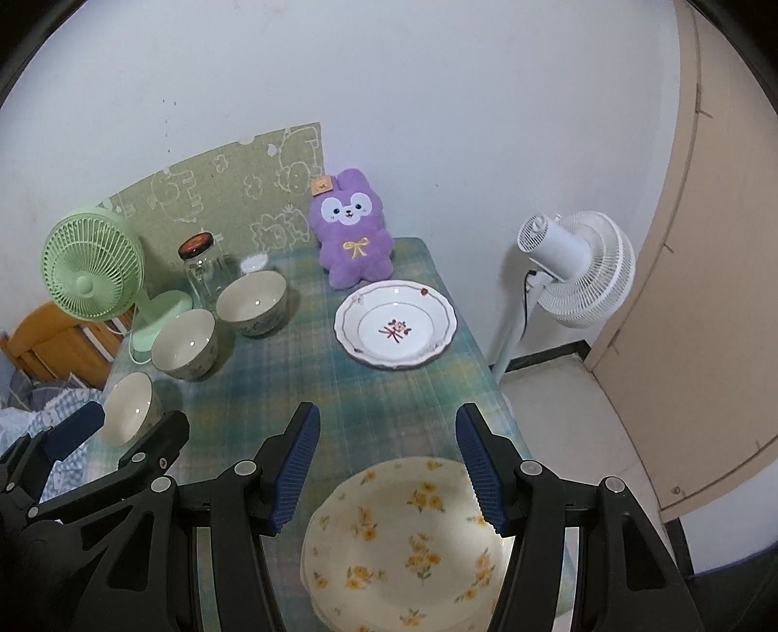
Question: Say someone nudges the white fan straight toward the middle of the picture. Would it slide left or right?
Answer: left

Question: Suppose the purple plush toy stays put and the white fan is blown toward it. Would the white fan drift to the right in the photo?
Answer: no

